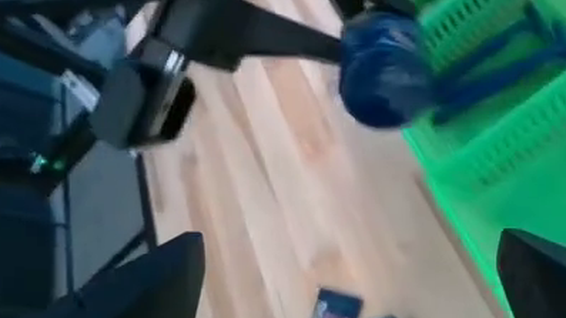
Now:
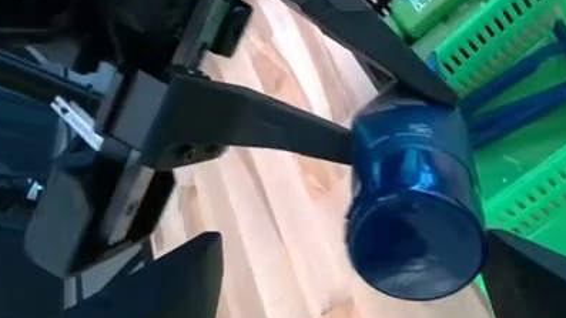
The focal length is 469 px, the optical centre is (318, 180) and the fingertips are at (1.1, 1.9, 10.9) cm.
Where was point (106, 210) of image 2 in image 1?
[150, 103]
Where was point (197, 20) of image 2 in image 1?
out of view
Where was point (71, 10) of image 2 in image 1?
out of view
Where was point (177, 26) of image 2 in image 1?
out of view
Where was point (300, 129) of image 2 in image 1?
[301, 37]
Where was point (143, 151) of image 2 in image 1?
[181, 51]
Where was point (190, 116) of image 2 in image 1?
[220, 22]
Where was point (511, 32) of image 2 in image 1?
[487, 11]
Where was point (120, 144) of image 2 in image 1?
[163, 46]
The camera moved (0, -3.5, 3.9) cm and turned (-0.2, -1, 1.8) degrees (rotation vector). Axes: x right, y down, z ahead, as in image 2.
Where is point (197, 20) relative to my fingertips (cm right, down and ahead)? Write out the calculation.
Match in image 1: out of view, so can't triangulate
Depth: about 14.1 cm
Right of the camera = (x - centre x) * depth / focal length = (197 - 318) * 14.1 / 469 = -3.6 cm
Down from the camera = (y - centre y) * depth / focal length = (20 - 180) * 14.1 / 469 = -4.8 cm
Offset = (right, down, depth) - fingertips = (-3.6, -4.8, 14.1) - (1.1, 1.9, 10.9) = (-4.7, -6.7, 3.2) cm
Between the fingers? no
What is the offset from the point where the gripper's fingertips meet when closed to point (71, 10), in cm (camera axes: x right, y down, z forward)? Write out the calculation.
Match in image 1: out of view, so can't triangulate
Depth: about 12.1 cm
Right of the camera = (x - centre x) * depth / focal length = (71 - 318) * 12.1 / 469 = -6.4 cm
Down from the camera = (y - centre y) * depth / focal length = (10 - 180) * 12.1 / 469 = -4.4 cm
Offset = (right, down, depth) - fingertips = (-6.4, -4.4, 12.1) - (1.1, 1.9, 10.9) = (-7.5, -6.3, 1.2) cm
Between the fingers? no
